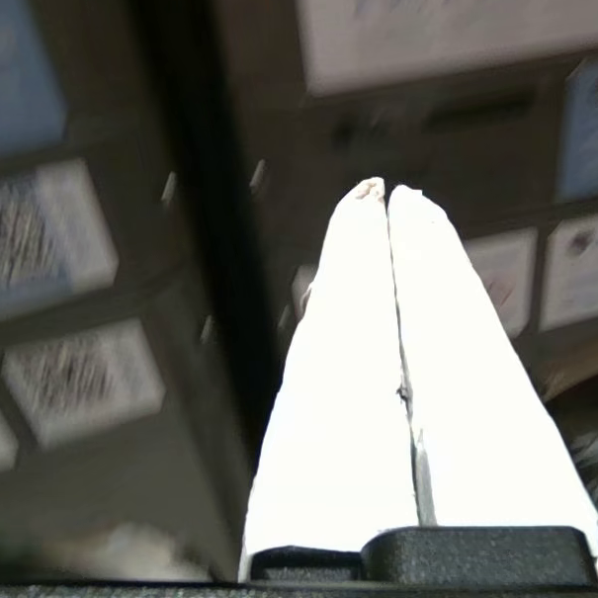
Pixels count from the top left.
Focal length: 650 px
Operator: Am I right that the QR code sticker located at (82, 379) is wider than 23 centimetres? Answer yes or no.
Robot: No.
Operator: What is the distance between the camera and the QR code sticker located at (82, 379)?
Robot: The camera is 496 millimetres from the QR code sticker located at (82, 379).
